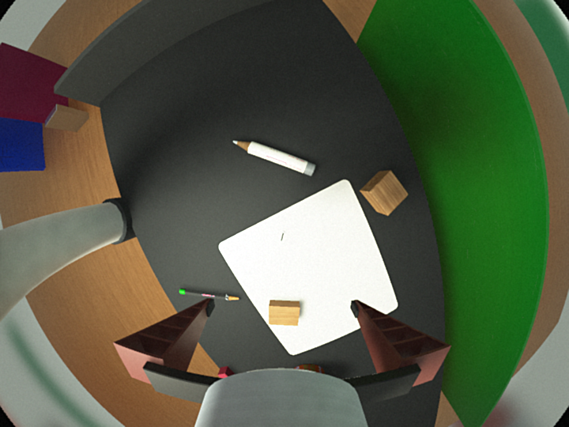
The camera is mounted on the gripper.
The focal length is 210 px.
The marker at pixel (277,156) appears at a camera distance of 29.3 centimeters.
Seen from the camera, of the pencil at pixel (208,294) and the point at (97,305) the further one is the point at (97,305).
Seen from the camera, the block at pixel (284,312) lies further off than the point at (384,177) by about 5.7 centimeters.
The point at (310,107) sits 29.8 centimeters from the camera.
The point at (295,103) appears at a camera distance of 29.8 centimeters.
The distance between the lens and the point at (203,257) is 33.6 centimeters.
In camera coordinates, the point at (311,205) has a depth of 31.9 centimeters.
